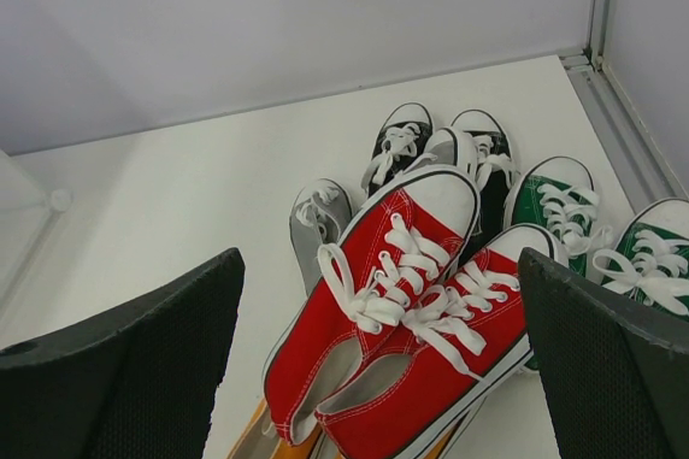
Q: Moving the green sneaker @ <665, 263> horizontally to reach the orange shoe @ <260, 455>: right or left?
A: left
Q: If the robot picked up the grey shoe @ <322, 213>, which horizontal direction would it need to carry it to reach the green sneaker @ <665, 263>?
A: right
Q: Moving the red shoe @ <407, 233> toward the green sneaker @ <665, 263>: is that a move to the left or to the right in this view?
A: right
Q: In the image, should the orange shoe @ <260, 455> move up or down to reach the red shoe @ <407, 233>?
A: up
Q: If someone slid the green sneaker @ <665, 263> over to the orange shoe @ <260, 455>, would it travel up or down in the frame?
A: down
